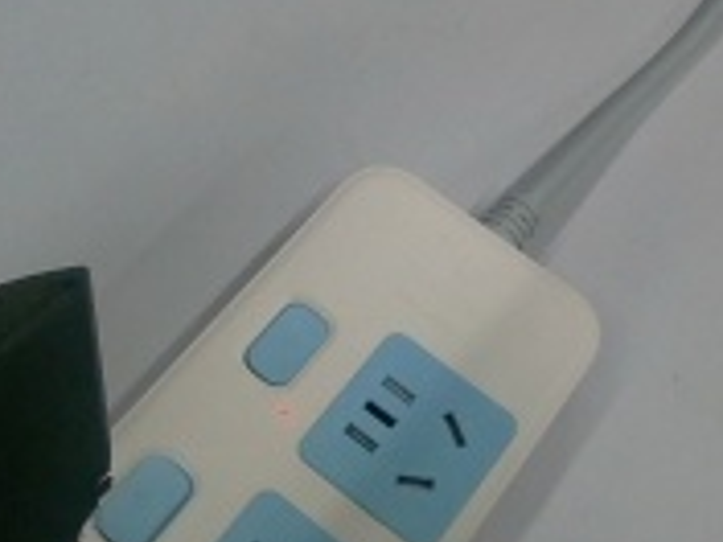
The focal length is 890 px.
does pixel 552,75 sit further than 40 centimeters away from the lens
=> no
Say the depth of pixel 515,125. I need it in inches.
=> Maybe 9.8 inches.
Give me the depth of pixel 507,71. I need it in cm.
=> The depth is 25.7 centimeters.
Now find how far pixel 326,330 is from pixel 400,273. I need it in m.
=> About 0.021 meters.
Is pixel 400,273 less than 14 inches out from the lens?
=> yes
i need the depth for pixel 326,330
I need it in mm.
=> It's 195 millimeters away.
